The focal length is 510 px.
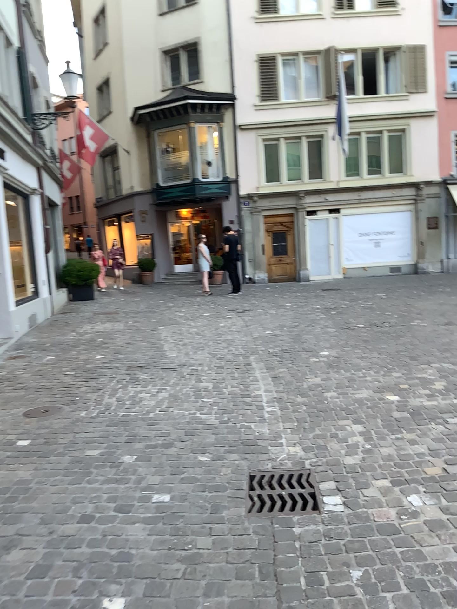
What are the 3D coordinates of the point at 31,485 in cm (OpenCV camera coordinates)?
(-112, 107, 290)

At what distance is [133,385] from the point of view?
16.0 feet

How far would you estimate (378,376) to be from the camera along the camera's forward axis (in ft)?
15.5

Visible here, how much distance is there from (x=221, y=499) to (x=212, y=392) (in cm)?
193

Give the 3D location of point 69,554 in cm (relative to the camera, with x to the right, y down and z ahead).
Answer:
(-70, 113, 224)

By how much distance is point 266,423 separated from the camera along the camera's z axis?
3.79 meters

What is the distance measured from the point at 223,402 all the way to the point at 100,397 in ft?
3.68

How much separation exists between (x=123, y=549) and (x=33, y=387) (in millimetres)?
2987

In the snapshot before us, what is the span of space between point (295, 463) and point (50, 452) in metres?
1.61

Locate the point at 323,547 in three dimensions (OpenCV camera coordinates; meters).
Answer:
(0.42, 1.08, 2.20)

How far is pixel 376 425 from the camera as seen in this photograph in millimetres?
3518

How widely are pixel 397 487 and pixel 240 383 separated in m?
2.35

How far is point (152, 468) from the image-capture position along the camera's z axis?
3.08 m

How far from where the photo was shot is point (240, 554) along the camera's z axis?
7.19 ft

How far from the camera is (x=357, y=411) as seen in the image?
3848 millimetres

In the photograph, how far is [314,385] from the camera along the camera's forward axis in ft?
15.2

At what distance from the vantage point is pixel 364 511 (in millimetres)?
2463

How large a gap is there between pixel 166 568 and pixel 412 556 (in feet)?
3.32
